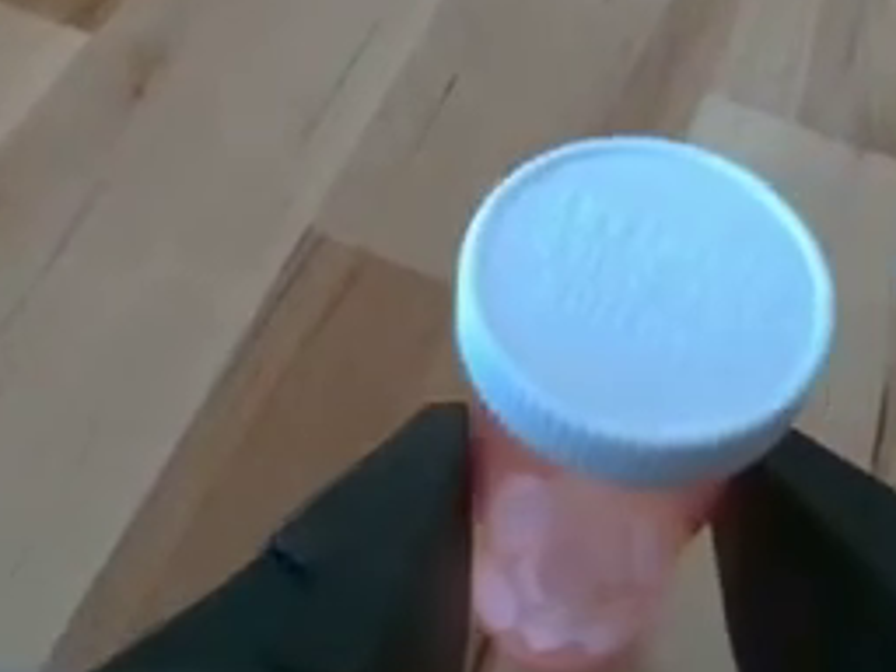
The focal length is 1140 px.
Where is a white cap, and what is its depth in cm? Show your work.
Pixel: (645, 288)
Endpoints: (456, 311), (831, 311)
Apparent size = 831 - 456 = 375 px
Actual size ≈ 2.6 cm
Depth = focal length * actual size / apparent size = 1140 * 2.6 / 375 = 7.9 cm
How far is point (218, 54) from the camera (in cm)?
17.3
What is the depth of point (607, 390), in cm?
7.5
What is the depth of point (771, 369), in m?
0.076
